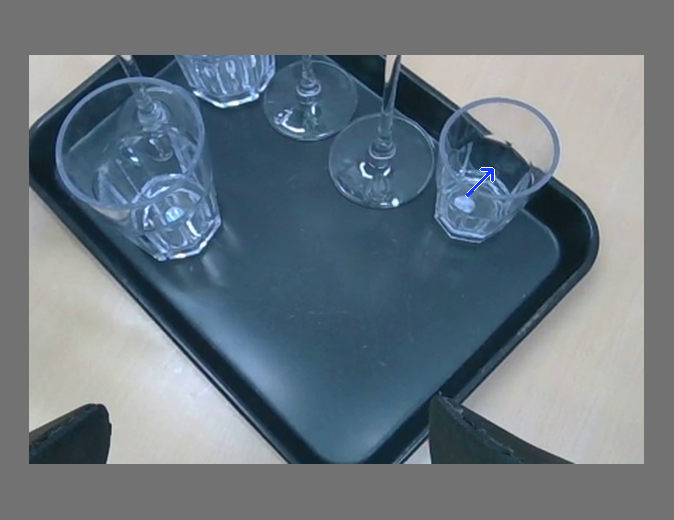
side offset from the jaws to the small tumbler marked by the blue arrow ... right: 13.6 centimetres
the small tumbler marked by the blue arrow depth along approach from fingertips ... 22.6 centimetres
